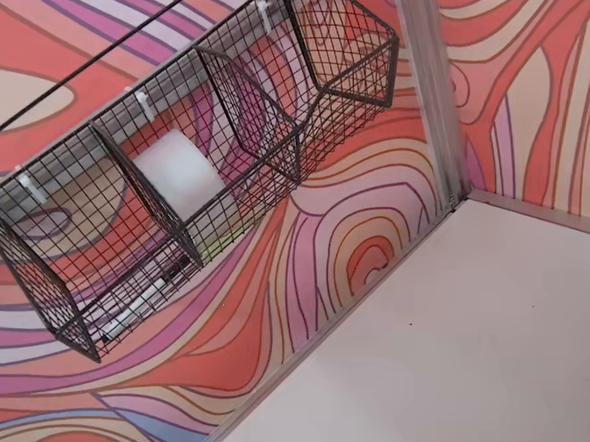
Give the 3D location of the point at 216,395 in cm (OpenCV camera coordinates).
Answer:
(-11.5, 23.8, 62.4)

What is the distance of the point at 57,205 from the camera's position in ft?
1.392

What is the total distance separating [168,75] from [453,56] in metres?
0.408

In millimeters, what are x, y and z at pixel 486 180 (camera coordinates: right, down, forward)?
(294, -55, 735)

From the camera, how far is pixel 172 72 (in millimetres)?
446

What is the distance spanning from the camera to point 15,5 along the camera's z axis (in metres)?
0.387

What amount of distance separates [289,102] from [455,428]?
390mm

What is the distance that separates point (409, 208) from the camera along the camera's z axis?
75.0 centimetres

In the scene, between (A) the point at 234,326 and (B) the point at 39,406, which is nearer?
(B) the point at 39,406

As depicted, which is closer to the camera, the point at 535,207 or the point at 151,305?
the point at 151,305

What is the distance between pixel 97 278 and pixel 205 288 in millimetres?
139

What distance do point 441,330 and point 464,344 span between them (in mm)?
33

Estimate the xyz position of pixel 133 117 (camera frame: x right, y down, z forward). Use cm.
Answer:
(-16.0, -9.4, 43.8)

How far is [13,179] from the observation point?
0.387 m

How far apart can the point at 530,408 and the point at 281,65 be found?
43.3cm

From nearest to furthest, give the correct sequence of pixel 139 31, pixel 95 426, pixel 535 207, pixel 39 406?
pixel 139 31 < pixel 39 406 < pixel 95 426 < pixel 535 207

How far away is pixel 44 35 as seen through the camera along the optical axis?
40.4 cm

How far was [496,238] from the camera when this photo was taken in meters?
0.642

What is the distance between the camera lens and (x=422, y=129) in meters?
0.718

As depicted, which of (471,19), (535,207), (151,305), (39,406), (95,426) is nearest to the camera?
(151,305)

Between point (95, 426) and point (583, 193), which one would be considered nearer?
point (95, 426)

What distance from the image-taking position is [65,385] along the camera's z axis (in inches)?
19.52

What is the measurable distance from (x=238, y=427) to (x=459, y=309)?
1.039ft
